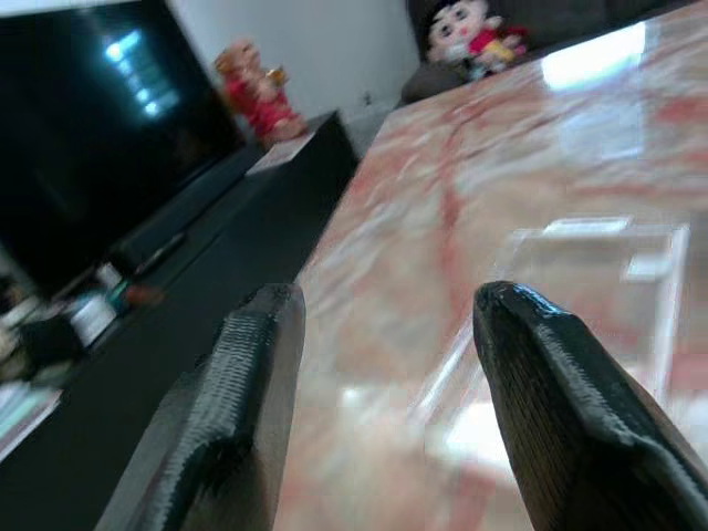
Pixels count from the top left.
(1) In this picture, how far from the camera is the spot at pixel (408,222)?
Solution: Depth: 45.1 cm.
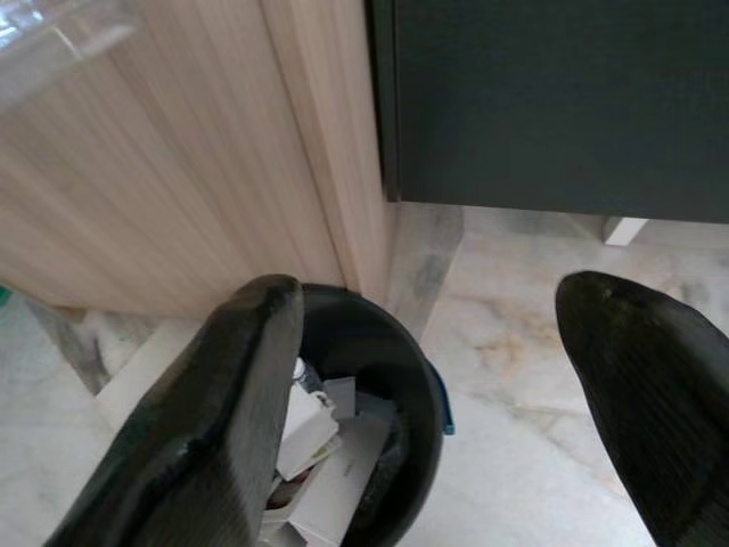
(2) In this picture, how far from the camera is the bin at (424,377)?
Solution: Depth: 48.5 cm.
